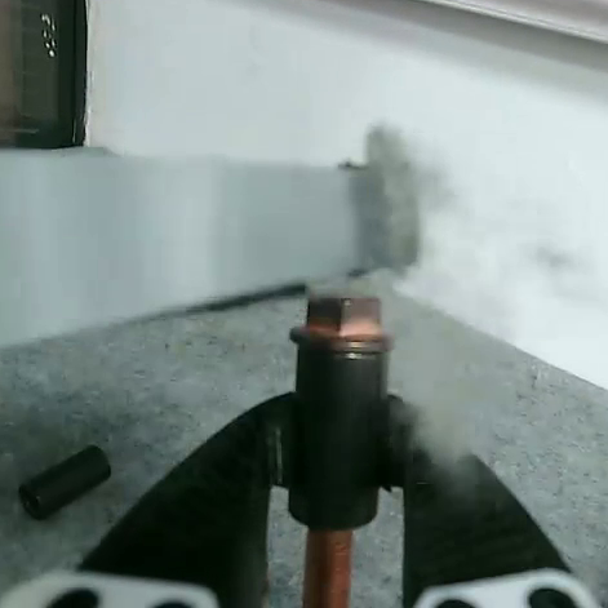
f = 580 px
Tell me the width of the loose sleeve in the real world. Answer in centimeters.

About 1.7 cm, judging by the image.

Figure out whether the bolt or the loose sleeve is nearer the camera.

The bolt is closer.

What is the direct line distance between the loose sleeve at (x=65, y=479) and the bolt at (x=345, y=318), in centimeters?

roughly 20.8 cm

